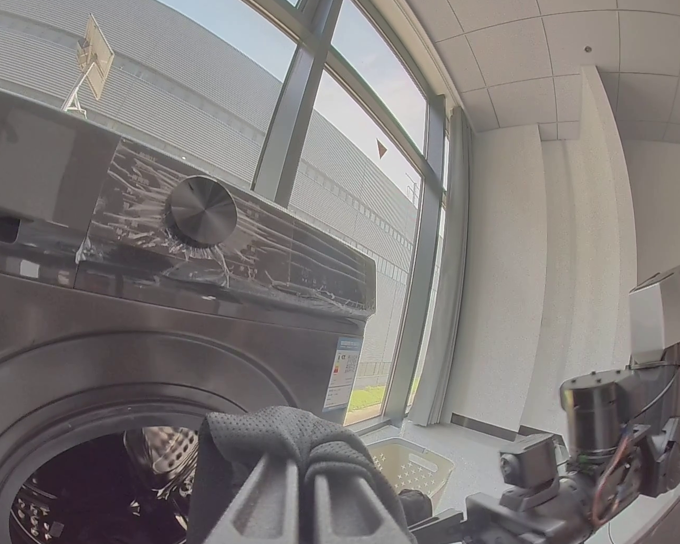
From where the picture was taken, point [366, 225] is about 5.2 feet away.
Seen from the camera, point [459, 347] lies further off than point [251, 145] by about 4.0 feet.
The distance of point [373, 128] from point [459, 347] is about 5.9 feet.
